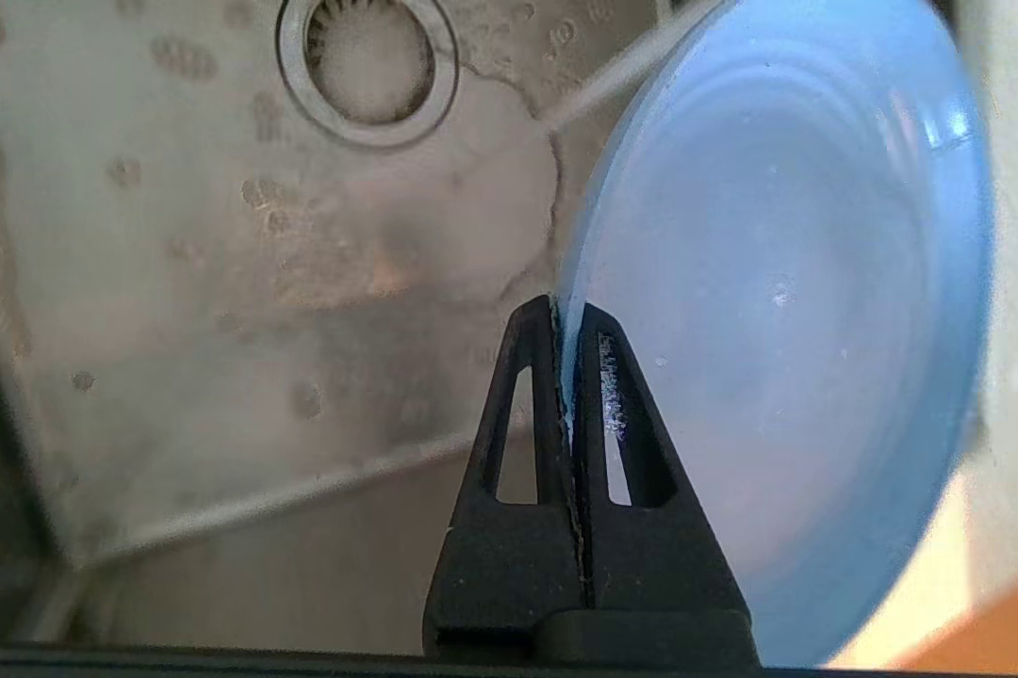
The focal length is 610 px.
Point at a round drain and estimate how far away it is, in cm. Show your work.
Location: (367, 53)
Endpoints: (283, 73), (456, 73)
Size in the image = 456 - 283 = 173 px
True size ≈ 10.9 cm
Depth = focal length · true size / size in the image = 610 · 10.9 / 173 = 38.4 cm
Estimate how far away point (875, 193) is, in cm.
19.4
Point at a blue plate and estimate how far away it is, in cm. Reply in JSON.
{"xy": [785, 234], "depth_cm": 18.1}
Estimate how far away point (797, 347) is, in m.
0.192
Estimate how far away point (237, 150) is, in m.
0.349
